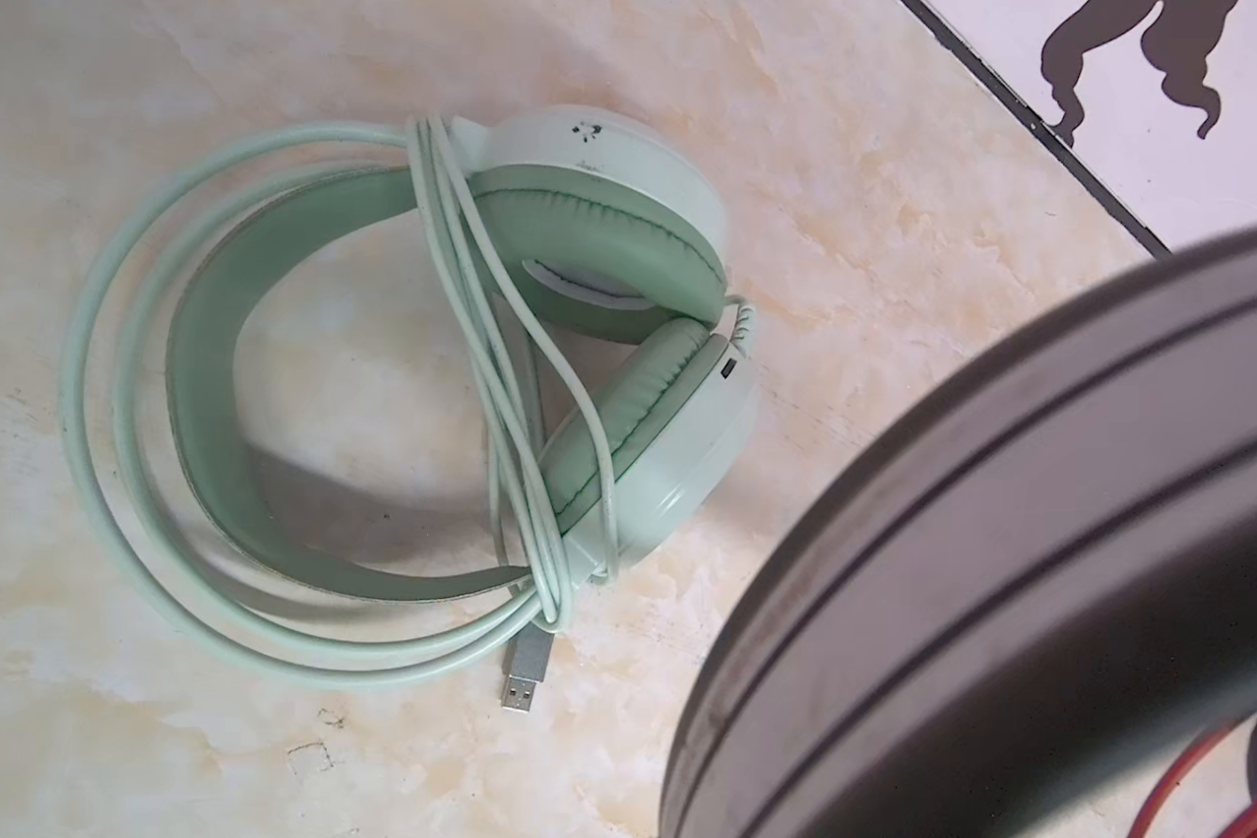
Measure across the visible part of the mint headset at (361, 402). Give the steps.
Actual span ≈ 21.6 cm
Edge pixels: (61, 425), (755, 374)
Span in pixels = √((755 − 61)² + (425 − 374)²) = 696 px
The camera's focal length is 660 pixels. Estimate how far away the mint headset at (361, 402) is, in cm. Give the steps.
Depth = focal length × actual span ÷ span in pixels = 660 × 21.6 ÷ 696 = 20.5 cm
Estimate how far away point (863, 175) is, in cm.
38.4
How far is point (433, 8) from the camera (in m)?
0.283
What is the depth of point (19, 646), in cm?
21.4
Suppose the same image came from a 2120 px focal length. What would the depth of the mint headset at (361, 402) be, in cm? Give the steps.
Depth = focal length × actual span ÷ span in pixels = 2120 × 21.6 ÷ 696 = 65.8 cm
